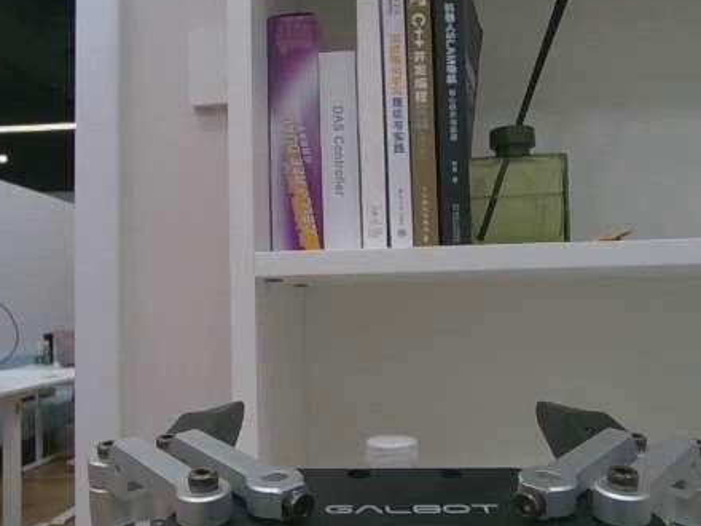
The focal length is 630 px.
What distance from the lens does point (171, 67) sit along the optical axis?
0.735 meters

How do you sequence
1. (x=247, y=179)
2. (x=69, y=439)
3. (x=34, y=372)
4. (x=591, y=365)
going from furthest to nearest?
(x=69, y=439), (x=34, y=372), (x=591, y=365), (x=247, y=179)

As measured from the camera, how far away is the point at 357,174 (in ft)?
1.666

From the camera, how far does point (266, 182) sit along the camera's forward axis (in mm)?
503

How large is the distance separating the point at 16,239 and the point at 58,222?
1.802 feet

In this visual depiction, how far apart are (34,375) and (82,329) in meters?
3.105

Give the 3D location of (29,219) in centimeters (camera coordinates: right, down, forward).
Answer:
(-261.0, -35.4, 510.8)

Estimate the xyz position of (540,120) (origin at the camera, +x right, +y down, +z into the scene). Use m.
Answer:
(0.207, -0.156, 0.684)

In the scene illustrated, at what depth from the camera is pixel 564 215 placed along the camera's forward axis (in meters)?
0.550

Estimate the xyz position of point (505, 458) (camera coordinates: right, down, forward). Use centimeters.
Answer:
(16.4, 20.7, 66.0)

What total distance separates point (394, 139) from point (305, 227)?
0.101 meters

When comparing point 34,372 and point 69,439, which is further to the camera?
point 69,439

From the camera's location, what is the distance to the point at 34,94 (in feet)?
20.483

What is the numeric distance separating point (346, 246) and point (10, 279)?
16.414 ft

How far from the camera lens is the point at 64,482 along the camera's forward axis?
12.745 ft

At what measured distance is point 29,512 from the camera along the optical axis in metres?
3.285

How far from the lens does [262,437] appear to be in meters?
0.454

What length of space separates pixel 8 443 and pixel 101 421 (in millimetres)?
2495

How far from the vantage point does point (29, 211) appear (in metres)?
5.123

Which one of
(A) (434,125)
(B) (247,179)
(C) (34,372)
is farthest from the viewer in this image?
(C) (34,372)

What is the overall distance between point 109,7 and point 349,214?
44.3 cm

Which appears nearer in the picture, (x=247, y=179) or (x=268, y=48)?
(x=247, y=179)

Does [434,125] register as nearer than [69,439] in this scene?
Yes
